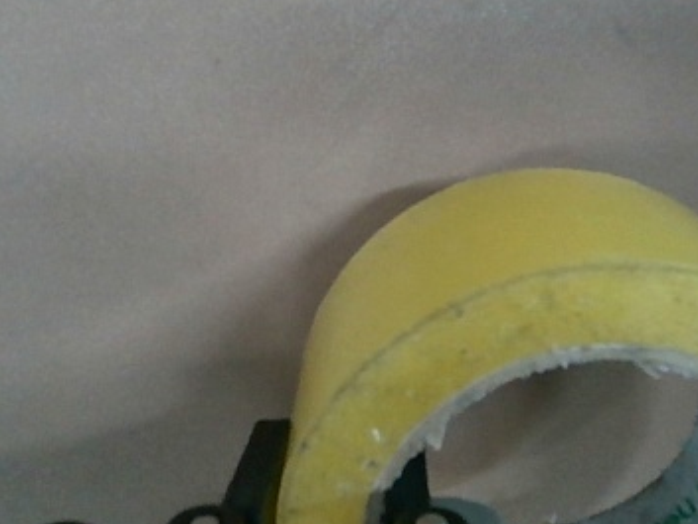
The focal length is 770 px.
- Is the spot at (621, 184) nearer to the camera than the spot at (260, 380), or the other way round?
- the spot at (621, 184)
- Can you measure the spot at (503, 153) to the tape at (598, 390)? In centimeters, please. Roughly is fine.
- 7 cm
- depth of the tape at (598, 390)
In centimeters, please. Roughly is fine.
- 20 cm
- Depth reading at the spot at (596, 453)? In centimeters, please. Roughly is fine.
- 20 cm
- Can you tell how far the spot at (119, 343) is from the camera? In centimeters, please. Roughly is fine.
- 18 cm
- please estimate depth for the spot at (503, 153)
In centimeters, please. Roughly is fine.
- 18 cm
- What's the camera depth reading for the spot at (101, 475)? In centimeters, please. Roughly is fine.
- 19 cm
